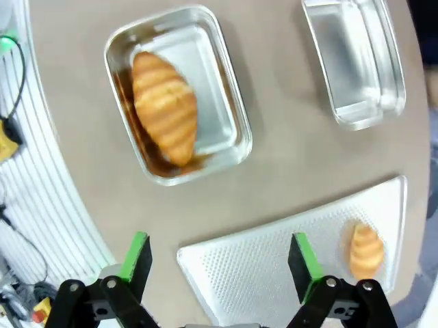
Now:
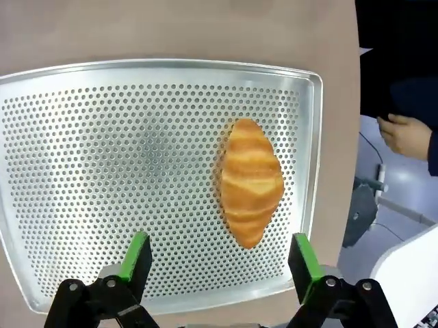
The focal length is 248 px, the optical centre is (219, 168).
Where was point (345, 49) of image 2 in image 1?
[420, 139]
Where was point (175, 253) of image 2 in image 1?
hidden
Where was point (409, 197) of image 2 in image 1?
out of view
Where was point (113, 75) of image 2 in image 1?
[281, 226]
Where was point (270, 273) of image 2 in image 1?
hidden
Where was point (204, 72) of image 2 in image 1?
[335, 205]
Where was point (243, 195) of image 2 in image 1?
[364, 269]
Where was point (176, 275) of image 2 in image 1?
hidden
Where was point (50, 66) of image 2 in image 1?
[232, 230]
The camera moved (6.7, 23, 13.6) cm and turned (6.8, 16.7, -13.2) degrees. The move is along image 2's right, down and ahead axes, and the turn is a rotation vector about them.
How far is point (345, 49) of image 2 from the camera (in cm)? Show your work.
Match in image 1: (420, 139)
Lens distortion: too large to triangulate
Estimated depth ≈ 28.6 cm
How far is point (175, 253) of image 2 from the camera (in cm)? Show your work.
Match in image 1: hidden, so can't triangulate
Estimated depth ≈ 28.1 cm
